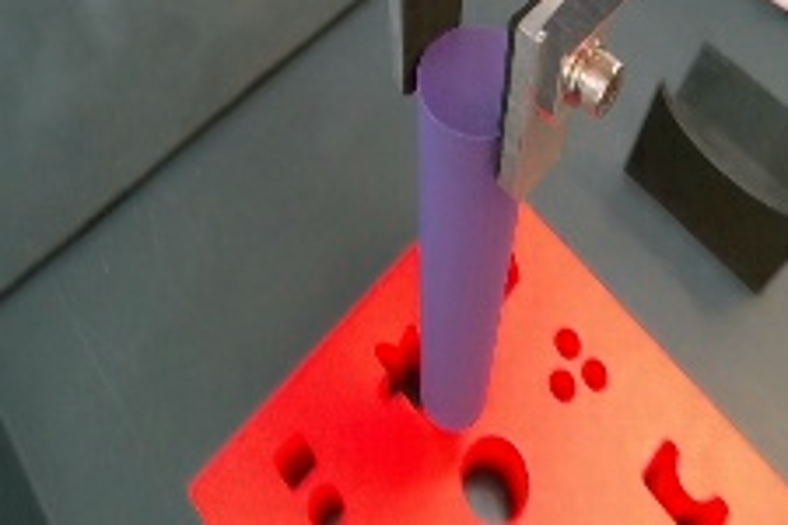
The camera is 0.34 meters above the work surface.
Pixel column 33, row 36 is 0.08 meters above the work surface.
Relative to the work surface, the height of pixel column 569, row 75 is 0.25 meters.
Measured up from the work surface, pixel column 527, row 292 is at 0.05 meters.
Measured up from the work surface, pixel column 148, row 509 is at 0.00 meters.
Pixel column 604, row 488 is 0.05 meters above the work surface.
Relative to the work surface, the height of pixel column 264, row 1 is 0.03 meters.
